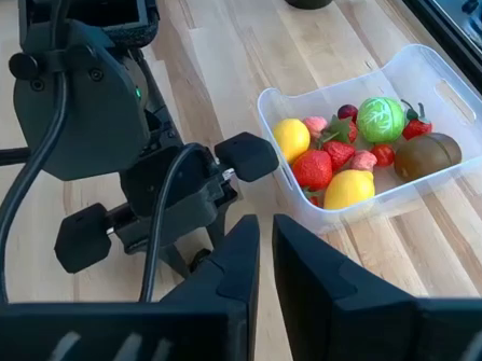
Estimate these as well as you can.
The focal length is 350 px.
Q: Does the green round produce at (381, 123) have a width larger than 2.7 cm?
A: Yep.
